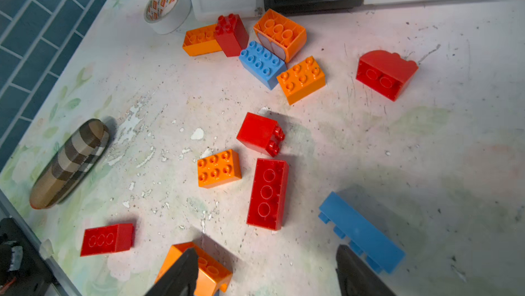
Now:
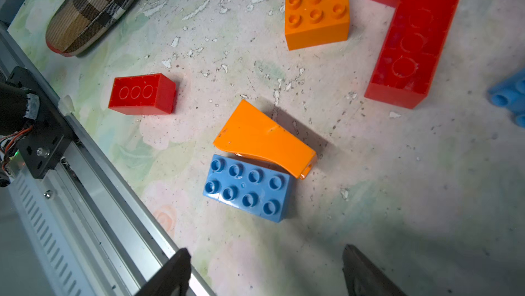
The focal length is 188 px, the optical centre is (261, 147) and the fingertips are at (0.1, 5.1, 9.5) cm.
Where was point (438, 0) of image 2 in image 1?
[275, 164]
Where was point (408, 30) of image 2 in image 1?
[263, 184]
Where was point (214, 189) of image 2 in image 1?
out of view
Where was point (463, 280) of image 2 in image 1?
out of view
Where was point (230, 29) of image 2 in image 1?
[169, 174]
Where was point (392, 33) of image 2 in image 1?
[255, 186]
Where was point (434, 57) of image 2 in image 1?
[277, 202]
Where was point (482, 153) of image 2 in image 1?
[324, 254]
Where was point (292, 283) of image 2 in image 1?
out of view
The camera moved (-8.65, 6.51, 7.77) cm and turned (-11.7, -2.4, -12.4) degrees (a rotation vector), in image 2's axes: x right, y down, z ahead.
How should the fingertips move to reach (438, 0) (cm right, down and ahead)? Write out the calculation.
Same point in image 1: (275, 164)
Lens distortion: small
Without the rotation = (275, 164) rotated by (11.7, 2.4, 12.4) degrees = (283, 129)
Shift in x = 283 - 438 = -155 px
Pixels from centre = 283 - 261 = 22 px
Depth = (focal length * move right - pixels from centre * move ahead) / shift = (188 * (-8.65) - 22 * 7.77) / (-155) = (-1626.2 - 170.94) / (-155) = -1797.14 / (-155) = 11.6 cm
Right of the camera ~ 10.9 cm
Down from the camera ~ -8.5 cm
Offset = (right, down, depth) - fingertips = (10.9, -8.5, 11.6) - (0.1, 5.1, 9.5) = (10.8, -13.6, 2.1) cm
If I closed now, would that point be between the fingertips? no
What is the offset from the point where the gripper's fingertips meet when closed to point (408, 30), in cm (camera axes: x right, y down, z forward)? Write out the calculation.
Same point in image 1: (263, 184)
Lens distortion: small
Without the rotation = (263, 184) rotated by (11.7, 2.4, 12.4) degrees = (267, 146)
Shift in x = 267 - 408 = -141 px
Pixels from centre = 267 - 261 = 6 px
Depth = (focal length * move right - pixels from centre * move ahead) / shift = (188 * (-8.65) - 6 * 7.77) / (-141) = (-1626.2 - 46.62) / (-141) = -1672.82 / (-141) = 11.9 cm
Right of the camera ~ 9.3 cm
Down from the camera ~ -6.9 cm
Offset = (right, down, depth) - fingertips = (9.3, -6.9, 11.9) - (0.1, 5.1, 9.5) = (9.2, -12.0, 2.4) cm
If I closed now, would that point be between the fingertips? no
